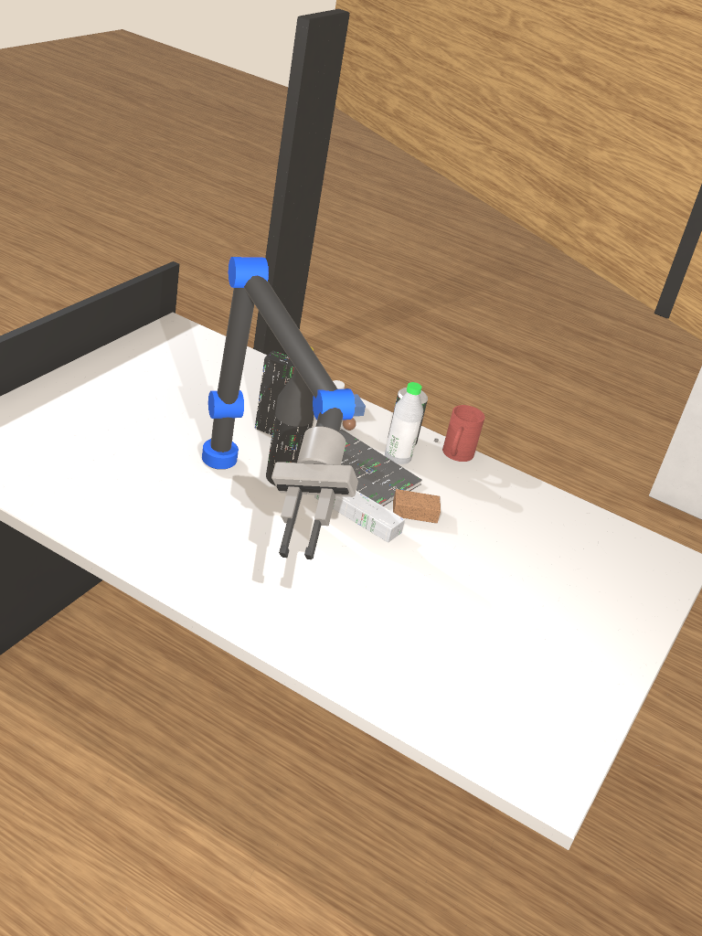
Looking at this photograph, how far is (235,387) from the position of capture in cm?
205.9

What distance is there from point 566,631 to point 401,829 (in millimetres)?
776

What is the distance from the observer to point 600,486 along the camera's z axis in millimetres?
3752

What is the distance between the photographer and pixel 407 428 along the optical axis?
2.23 meters

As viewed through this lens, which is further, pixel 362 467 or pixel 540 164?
pixel 540 164

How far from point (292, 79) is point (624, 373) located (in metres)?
1.94

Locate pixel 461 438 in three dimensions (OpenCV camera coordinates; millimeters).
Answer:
(238, -64, 2302)

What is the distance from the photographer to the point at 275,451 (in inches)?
82.89

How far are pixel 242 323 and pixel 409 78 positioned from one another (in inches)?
189.23

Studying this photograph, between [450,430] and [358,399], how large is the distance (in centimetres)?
23.7

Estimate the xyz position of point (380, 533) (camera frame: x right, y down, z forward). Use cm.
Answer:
(5.7, 12.6, 205.8)

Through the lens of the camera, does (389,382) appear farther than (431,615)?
Yes

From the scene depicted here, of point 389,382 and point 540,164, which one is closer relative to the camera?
point 389,382

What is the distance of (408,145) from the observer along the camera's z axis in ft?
21.02

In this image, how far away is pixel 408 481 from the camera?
221.7 cm

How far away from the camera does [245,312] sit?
76.41 inches

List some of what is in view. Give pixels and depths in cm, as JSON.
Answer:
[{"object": "mug", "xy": [463, 433], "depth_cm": 229.4}]

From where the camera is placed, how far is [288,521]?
175.6 centimetres
